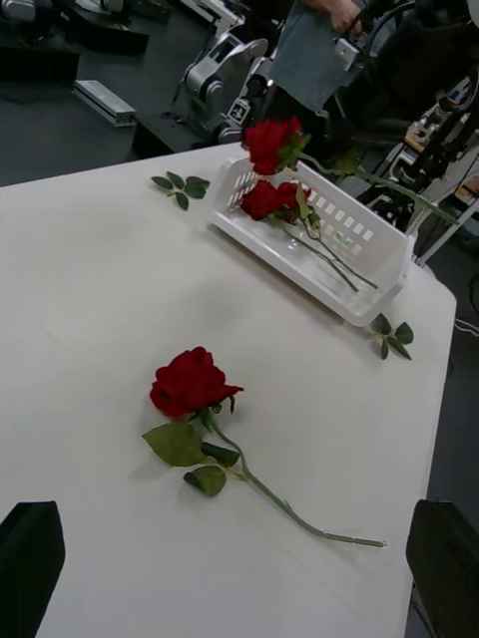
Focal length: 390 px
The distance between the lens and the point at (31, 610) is 87 mm.
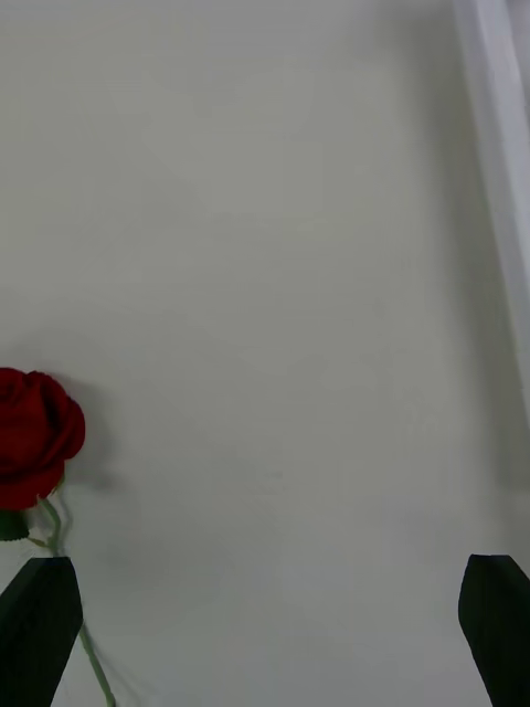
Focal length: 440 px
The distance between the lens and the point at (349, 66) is 243 mm.
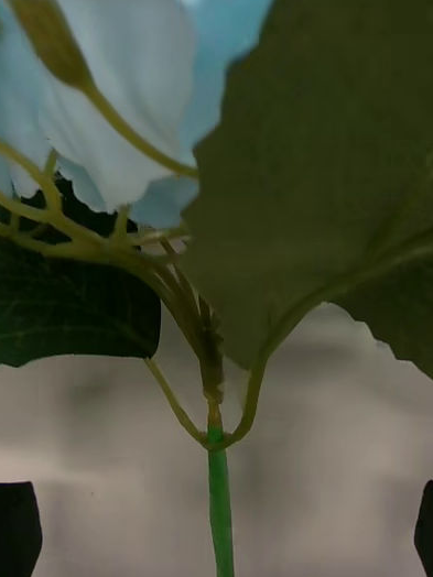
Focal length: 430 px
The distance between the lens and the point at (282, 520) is 131 mm.
